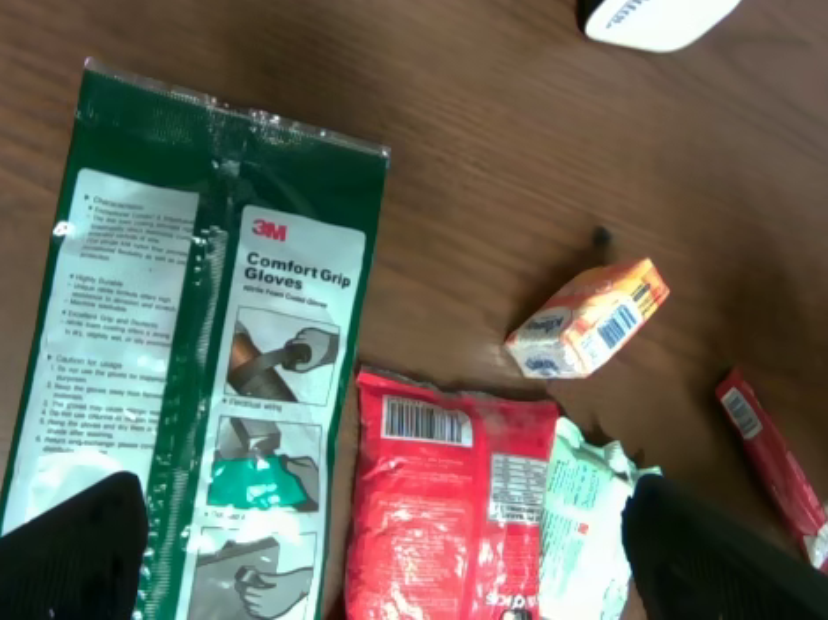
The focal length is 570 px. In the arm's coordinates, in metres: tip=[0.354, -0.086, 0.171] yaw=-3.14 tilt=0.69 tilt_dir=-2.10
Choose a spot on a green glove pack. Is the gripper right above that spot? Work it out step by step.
Green glove pack: at (214, 229)
Going straight down, the gripper lands at: (228, 426)
Error right in the picture ≈ -0.010 m
Error up in the picture ≈ 0.085 m
Picture right, in the arm's axes = (cos(yaw), sin(yaw)) = (cos(-3.14), sin(-3.14)) = (-1.000, -0.002)
Picture up, in the arm's axes = (-sin(yaw), cos(yaw)) = (0.002, -1.000)
Move = error right × picture right + error up × picture up = -0.010 × (-1.000, -0.002) + 0.085 × (0.002, -1.000) = (0.010, -0.085) m
Target = tip + move = (0.354, -0.086) + (0.010, -0.085) = (0.364, -0.171) m
Distance to move = √(0.010² + (-0.085)²) = 0.086 m
Lined up (within 0.02 m)? 0.086 ≥ 0.02, so no
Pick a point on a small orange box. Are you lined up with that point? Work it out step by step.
Small orange box: at (598, 310)
Going straight down, the gripper lands at: (228, 426)
Error right in the picture ≈ 0.169 m
Error up in the picture ≈ 0.056 m
Picture right, in the arm's axes = (cos(yaw), sin(yaw)) = (cos(-3.14), sin(-3.14)) = (-1.000, -0.002)
Picture up, in the arm's axes = (-sin(yaw), cos(yaw)) = (0.002, -1.000)
Move = error right × picture right + error up × picture up = 0.169 × (-1.000, -0.002) + 0.056 × (0.002, -1.000) = (-0.169, -0.056) m
Target = tip + move = (0.354, -0.086) + (-0.169, -0.056) = (0.185, -0.142) m
Distance to move = √((-0.169)² + (-0.056)²) = 0.178 m
Lined up (within 0.02 m)? 0.178 ≥ 0.02, so no
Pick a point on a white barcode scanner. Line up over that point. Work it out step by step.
White barcode scanner: at (645, 18)
Going straight down, the gripper lands at: (228, 426)
Error right in the picture ≈ 0.230 m
Error up in the picture ≈ 0.239 m
Picture right, in the arm's axes = (cos(yaw), sin(yaw)) = (cos(-3.14), sin(-3.14)) = (-1.000, -0.002)
Picture up, in the arm's axes = (-sin(yaw), cos(yaw)) = (0.002, -1.000)
Move = error right × picture right + error up × picture up = 0.230 × (-1.000, -0.002) + 0.239 × (0.002, -1.000) = (-0.230, -0.239) m
Target = tip + move = (0.354, -0.086) + (-0.230, -0.239) = (0.124, -0.325) m
Distance to move = √((-0.230)² + (-0.239)²) = 0.332 m
Lined up to begin with (within 0.02 m)? 0.332 ≥ 0.02, so no
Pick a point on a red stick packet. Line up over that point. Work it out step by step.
Red stick packet: at (767, 446)
Going straight down, the gripper lands at: (228, 426)
Error right in the picture ≈ 0.341 m
Error up in the picture ≈ -0.020 m
Picture right, in the arm's axes = (cos(yaw), sin(yaw)) = (cos(-3.14), sin(-3.14)) = (-1.000, -0.002)
Picture up, in the arm's axes = (-sin(yaw), cos(yaw)) = (0.002, -1.000)
Move = error right × picture right + error up × picture up = 0.341 × (-1.000, -0.002) + (-0.020) × (0.002, -1.000) = (-0.341, 0.019) m
Target = tip + move = (0.354, -0.086) + (-0.341, 0.019) = (0.013, -0.067) m
Distance to move = √((-0.341)² + 0.019²) = 0.342 m
Lined up to begin with (within 0.02 m)? 0.342 ≥ 0.02, so no
